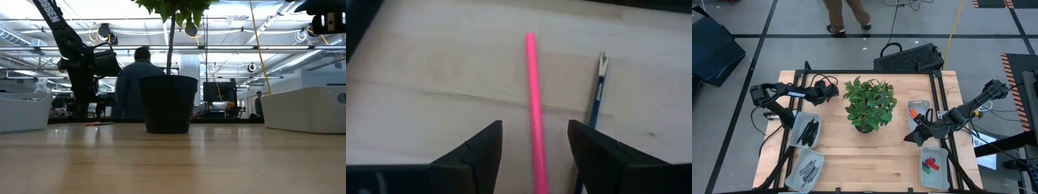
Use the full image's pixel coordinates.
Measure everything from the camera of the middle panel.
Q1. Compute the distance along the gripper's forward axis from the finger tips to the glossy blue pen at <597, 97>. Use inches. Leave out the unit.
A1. 1.3

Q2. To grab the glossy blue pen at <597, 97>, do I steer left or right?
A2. right

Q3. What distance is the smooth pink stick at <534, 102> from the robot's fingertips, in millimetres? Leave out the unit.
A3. 28

